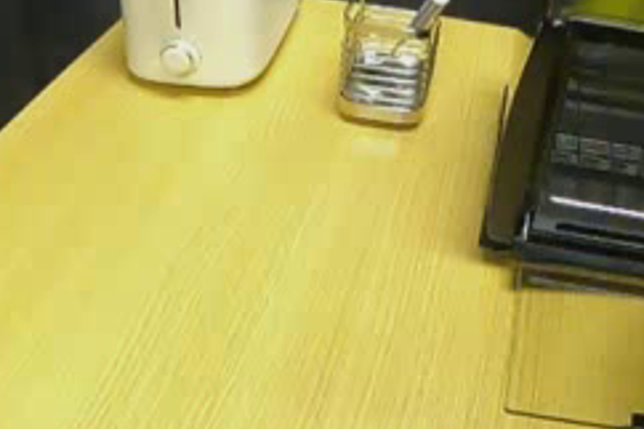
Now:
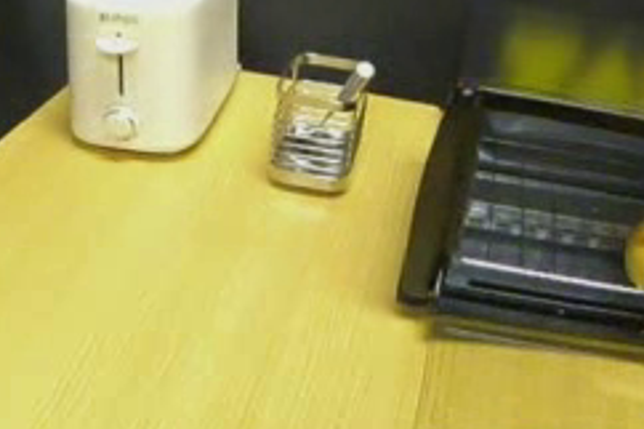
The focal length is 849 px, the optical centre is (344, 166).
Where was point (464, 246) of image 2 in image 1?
[552, 184]
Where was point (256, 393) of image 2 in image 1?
[333, 350]
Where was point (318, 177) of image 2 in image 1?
[390, 109]
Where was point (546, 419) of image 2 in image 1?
[643, 379]
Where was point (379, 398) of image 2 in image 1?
[463, 355]
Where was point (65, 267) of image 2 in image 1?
[126, 218]
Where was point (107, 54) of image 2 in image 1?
out of view
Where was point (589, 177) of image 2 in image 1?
out of view
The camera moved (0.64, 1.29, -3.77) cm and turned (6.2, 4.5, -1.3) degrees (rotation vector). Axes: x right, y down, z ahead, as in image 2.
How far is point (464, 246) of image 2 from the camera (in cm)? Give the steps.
In image 1: (552, 184)
Lens distortion: too large to triangulate
Depth by eye ≈ 56.0 cm
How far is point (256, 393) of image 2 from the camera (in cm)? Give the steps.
In image 1: (333, 350)
Lens distortion: too large to triangulate
Depth by eye ≈ 47.8 cm
